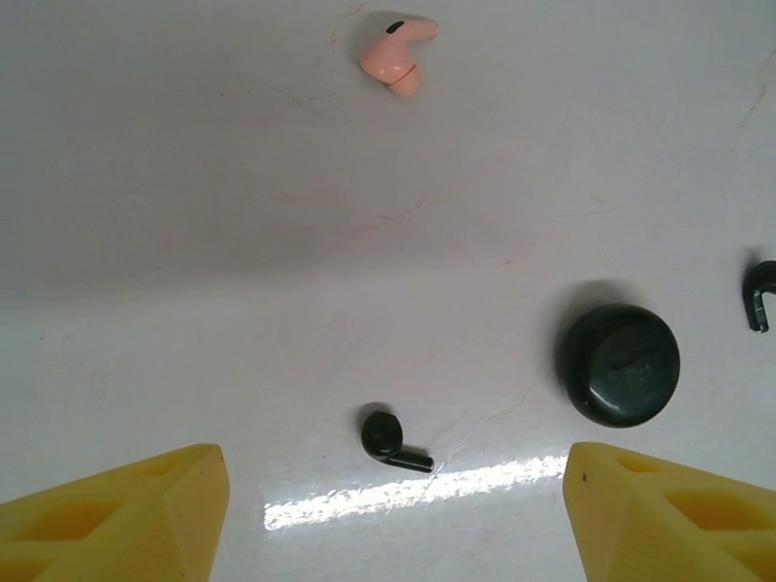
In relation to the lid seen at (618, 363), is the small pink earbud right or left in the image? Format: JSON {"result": "left"}
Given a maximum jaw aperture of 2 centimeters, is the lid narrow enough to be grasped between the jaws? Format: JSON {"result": false}
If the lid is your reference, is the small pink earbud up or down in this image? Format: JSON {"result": "up"}
